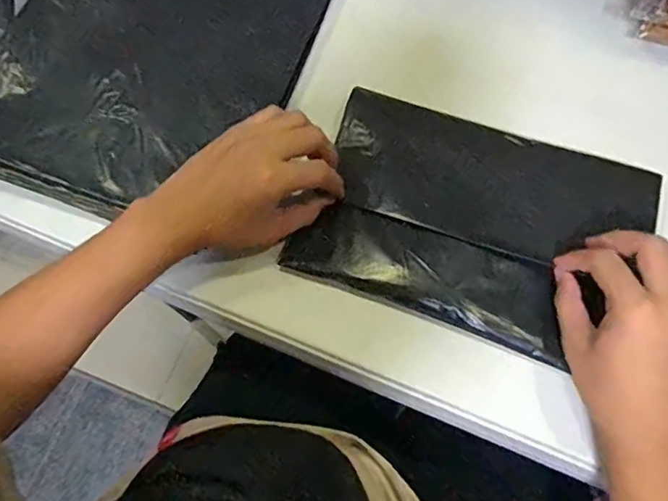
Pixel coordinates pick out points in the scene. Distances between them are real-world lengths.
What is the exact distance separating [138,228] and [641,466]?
0.372m

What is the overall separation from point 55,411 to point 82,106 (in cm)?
86.2

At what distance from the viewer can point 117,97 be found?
507 millimetres

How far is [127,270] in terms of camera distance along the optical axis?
411mm

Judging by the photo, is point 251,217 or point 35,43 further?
point 35,43

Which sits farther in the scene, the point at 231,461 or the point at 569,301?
the point at 231,461

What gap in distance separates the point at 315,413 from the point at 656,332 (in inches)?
15.07

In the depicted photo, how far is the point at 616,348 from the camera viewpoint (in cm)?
36.9

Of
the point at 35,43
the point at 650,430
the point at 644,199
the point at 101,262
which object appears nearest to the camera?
the point at 650,430

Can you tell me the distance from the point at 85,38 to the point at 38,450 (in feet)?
3.018

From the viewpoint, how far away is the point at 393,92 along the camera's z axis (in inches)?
20.68

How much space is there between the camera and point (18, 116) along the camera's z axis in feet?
1.657

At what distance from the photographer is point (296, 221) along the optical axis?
1.479 feet

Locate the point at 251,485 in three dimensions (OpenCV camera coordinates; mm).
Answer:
(-70, 193, 487)

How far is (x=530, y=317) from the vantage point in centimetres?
43.5

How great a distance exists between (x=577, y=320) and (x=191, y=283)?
0.990ft

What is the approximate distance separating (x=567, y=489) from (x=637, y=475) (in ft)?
0.742

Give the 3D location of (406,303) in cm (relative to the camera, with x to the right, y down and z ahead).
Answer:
(5.7, 4.0, 45.0)

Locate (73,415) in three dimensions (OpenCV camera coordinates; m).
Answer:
(-0.530, 0.325, 1.147)

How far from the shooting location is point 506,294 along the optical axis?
1.437 ft

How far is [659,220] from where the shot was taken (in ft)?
1.521

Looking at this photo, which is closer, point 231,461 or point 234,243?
point 234,243

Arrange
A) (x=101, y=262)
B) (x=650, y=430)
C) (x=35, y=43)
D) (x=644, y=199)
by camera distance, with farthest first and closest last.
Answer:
(x=35, y=43), (x=644, y=199), (x=101, y=262), (x=650, y=430)
